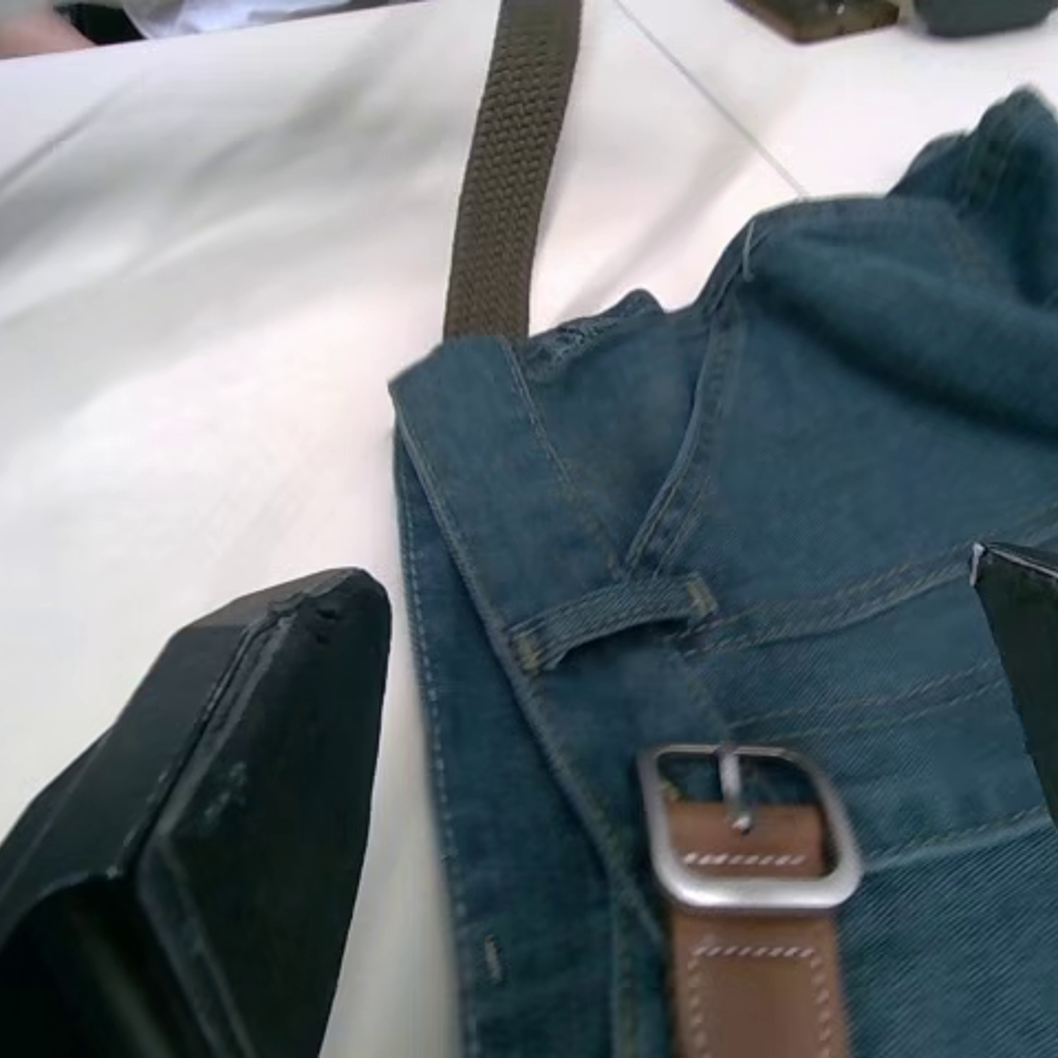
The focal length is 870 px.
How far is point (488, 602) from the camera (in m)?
0.220
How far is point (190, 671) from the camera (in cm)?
6.8
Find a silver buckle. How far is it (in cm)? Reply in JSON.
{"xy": [688, 887], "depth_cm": 16.2}
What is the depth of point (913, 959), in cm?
17.0
